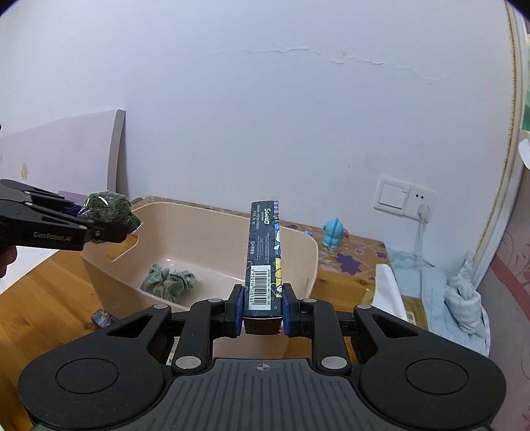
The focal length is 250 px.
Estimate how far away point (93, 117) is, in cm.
62.6
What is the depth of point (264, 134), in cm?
59.8
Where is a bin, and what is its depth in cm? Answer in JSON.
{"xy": [311, 245], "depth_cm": 34.3}
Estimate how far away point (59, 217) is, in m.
0.146
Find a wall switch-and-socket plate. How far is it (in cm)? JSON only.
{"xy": [404, 197], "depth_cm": 57.4}
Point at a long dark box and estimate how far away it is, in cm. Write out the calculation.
Location: (265, 252)
Edges: (246, 267), (281, 267)
Size in the image = 281 − 246 = 35 px
Physical size ≈ 1.9 cm
Distance = focal length × physical size / size in the image = 250 × 1.9 / 35 = 13.6 cm
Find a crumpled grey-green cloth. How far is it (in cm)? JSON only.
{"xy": [167, 280], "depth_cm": 34.6}
